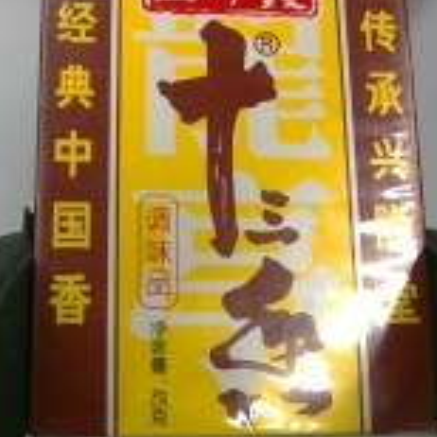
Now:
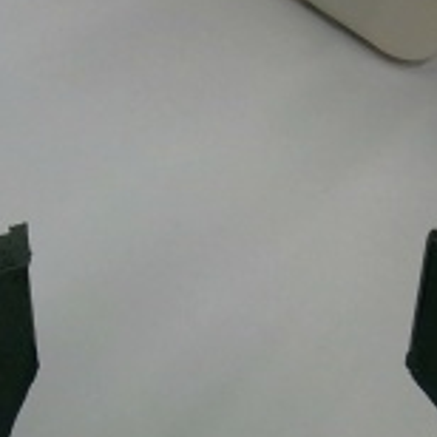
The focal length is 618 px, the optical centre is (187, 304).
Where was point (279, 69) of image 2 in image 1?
hidden
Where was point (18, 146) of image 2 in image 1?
out of view
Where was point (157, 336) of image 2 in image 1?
out of view
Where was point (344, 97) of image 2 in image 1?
hidden
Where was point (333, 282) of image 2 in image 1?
hidden
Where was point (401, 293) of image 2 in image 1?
hidden
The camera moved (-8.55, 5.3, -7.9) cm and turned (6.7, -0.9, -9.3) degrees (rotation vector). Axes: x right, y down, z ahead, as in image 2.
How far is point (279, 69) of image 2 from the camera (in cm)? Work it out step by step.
Match in image 1: hidden, so can't triangulate
Estimated depth ≈ 32.0 cm
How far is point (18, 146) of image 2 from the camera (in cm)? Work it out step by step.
Match in image 1: out of view, so can't triangulate
Estimated depth ≈ 26.1 cm
